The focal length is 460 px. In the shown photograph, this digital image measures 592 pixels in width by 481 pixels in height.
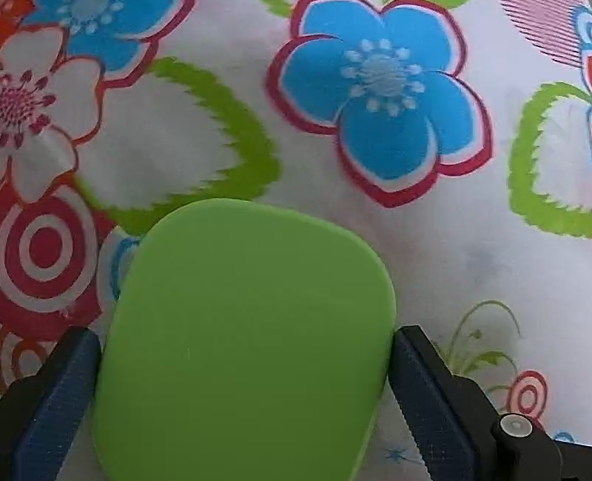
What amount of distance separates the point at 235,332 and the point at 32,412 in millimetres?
54

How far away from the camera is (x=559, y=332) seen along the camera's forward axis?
138mm

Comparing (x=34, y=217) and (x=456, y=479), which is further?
(x=34, y=217)

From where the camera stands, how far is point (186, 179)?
135mm

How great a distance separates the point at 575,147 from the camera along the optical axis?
0.153 meters

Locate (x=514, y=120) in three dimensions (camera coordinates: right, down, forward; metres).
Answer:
(0.082, -0.043, 0.152)

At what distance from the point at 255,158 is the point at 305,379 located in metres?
0.067

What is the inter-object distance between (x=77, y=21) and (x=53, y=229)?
0.266ft

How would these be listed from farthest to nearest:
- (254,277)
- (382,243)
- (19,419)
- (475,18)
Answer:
(475,18), (382,243), (254,277), (19,419)

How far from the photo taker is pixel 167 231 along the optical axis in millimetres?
118

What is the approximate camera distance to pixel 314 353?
11.3cm

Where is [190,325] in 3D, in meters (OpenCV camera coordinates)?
(-0.026, 0.022, 0.112)

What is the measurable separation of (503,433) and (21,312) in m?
0.133

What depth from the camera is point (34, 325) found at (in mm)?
121

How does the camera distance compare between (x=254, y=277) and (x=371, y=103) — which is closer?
(x=254, y=277)

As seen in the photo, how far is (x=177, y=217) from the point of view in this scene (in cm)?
11.9

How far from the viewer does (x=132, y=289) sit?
113 millimetres

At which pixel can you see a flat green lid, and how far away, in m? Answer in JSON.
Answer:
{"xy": [249, 367], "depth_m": 0.111}
